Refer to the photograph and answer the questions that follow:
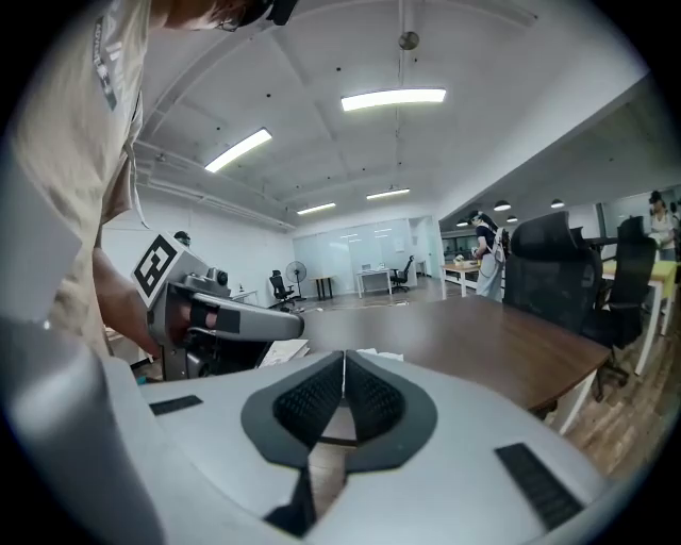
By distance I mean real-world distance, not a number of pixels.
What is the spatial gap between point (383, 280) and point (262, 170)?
476.8 centimetres

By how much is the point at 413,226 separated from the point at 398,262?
1.503 metres

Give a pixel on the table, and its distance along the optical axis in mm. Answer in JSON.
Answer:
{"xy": [478, 342], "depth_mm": 404}

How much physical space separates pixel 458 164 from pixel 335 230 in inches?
163.00

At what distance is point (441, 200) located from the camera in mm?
4274

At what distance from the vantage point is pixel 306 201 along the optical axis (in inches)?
211.08

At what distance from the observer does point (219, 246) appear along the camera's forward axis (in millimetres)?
3101

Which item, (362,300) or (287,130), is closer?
(287,130)

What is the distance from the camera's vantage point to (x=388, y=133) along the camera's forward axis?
9.066 ft

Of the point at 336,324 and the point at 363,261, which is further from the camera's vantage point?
the point at 363,261

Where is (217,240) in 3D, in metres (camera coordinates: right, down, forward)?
(-2.903, -0.764, 3.053)

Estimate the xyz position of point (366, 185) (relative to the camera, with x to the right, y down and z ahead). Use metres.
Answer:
(0.696, -2.873, 4.842)

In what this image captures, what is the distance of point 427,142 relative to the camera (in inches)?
116.84

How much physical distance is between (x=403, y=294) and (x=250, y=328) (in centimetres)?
449.4

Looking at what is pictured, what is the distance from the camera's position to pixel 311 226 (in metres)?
5.763

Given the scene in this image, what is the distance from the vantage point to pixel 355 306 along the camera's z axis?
3.919 m

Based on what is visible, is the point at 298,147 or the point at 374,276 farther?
the point at 374,276

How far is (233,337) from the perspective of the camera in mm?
121
